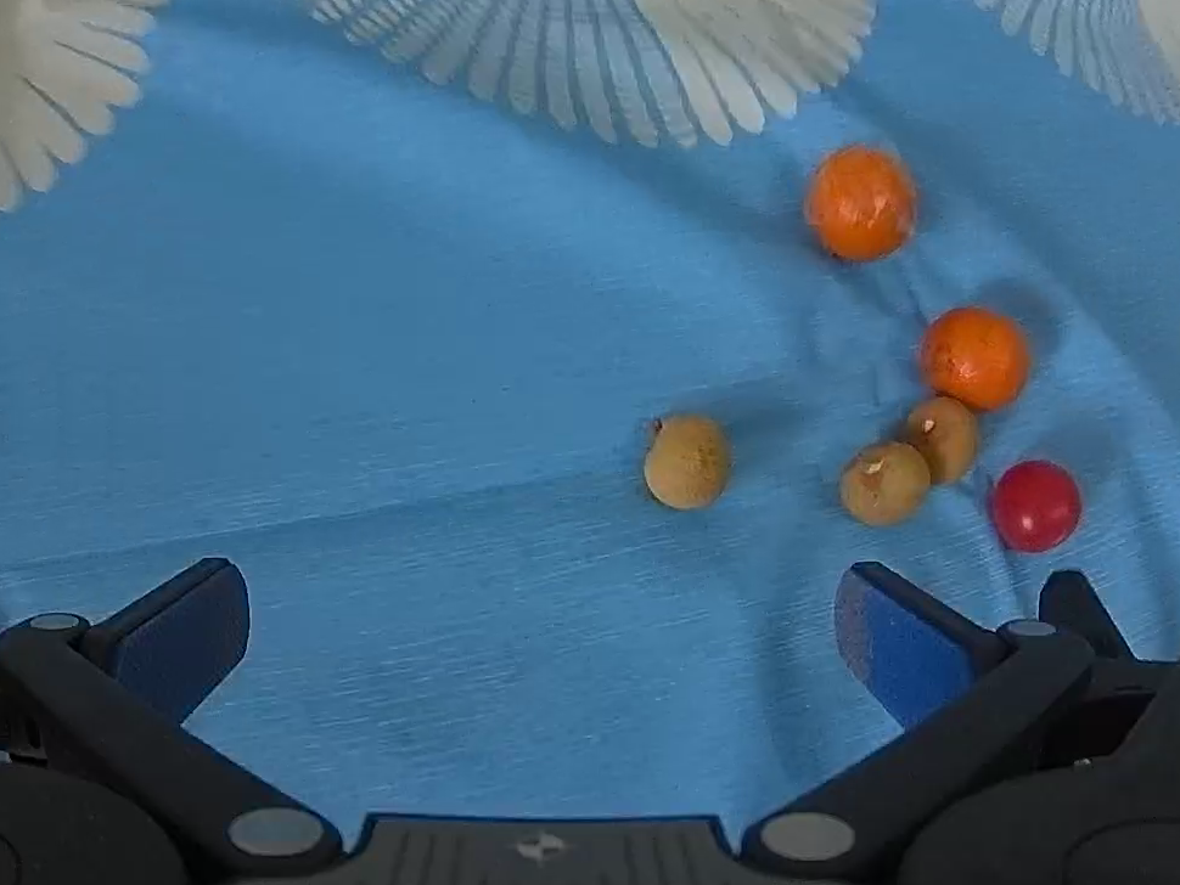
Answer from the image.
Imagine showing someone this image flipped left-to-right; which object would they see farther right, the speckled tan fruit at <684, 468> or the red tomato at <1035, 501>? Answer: The speckled tan fruit
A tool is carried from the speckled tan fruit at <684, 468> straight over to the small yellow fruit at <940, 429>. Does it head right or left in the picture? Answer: Right
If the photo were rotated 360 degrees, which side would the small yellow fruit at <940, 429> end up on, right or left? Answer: Right
